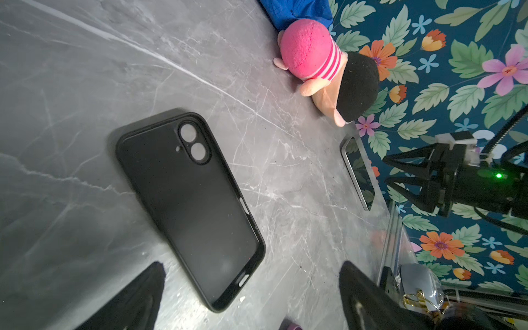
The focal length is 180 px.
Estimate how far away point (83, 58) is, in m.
0.129
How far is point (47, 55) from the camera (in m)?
0.117
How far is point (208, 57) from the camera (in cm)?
20.1
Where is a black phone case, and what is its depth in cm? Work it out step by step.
Position in the image: (188, 205)
Opposite edges: (158, 230), (237, 185)
Size in the image = √((237 − 158)² + (230 − 185)²) = 91 px
True size ≈ 7.8 cm
Depth = focal length × true size / size in the image = 180 × 7.8 / 91 = 15.4 cm
